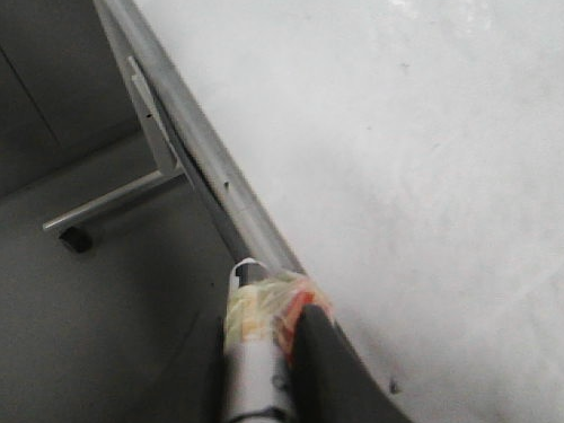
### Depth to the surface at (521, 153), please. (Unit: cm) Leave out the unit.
19.6

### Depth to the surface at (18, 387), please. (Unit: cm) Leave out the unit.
113.1

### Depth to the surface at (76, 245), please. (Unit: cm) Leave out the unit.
122.8

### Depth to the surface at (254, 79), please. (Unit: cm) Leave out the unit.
28.0

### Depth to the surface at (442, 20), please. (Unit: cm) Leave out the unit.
21.3

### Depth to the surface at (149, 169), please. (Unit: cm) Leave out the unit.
132.0

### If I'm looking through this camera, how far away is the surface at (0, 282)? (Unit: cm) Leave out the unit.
124.2

